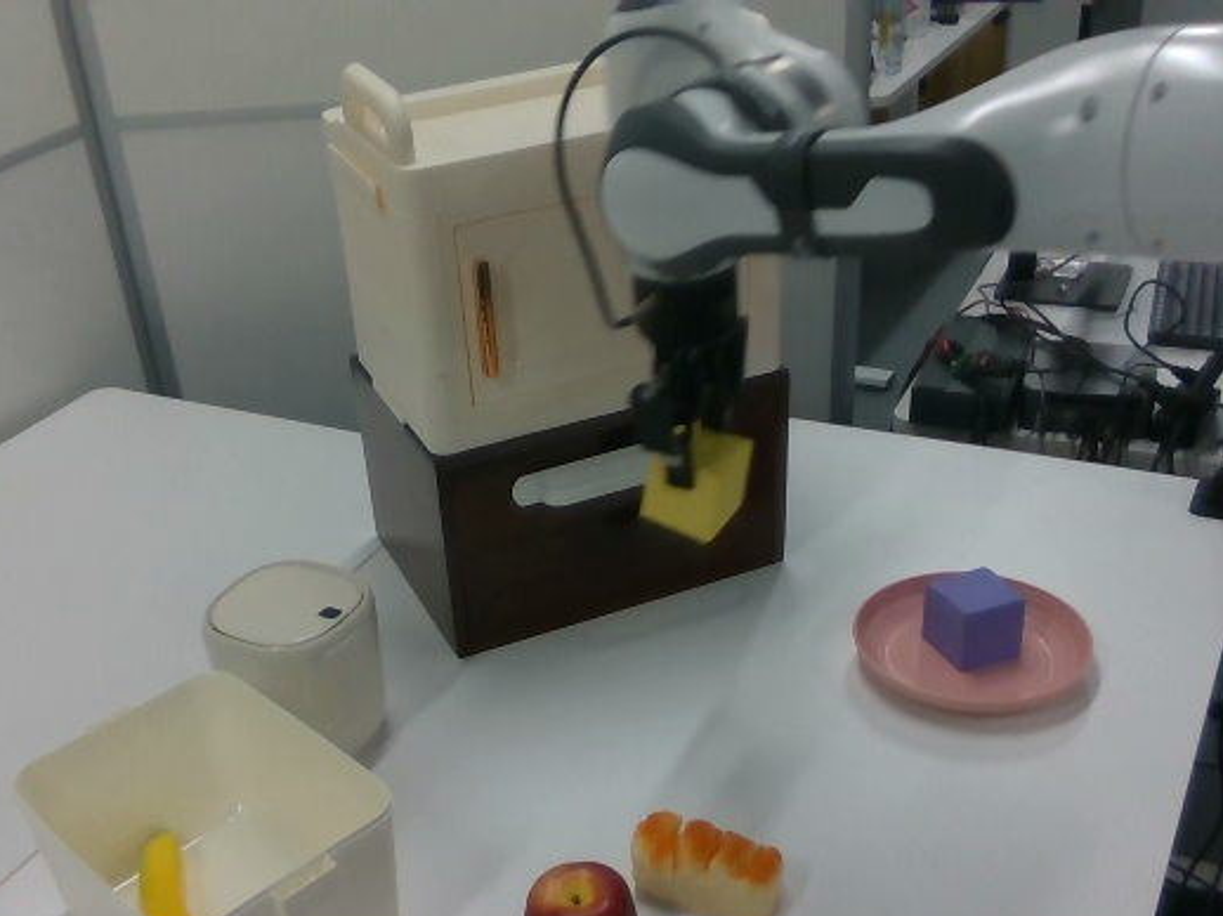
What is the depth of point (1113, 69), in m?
0.672
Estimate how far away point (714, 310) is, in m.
0.998
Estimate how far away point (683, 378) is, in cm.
103.2
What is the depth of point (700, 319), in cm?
100.0
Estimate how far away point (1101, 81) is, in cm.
67.3
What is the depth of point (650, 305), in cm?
100.7
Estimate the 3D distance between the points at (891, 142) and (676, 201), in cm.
13.2
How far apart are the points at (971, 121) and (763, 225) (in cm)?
12.5
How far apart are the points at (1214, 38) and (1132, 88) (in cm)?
3.8
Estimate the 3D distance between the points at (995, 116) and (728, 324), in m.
0.330
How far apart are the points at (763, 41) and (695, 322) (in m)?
0.200
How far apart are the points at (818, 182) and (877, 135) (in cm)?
3.7
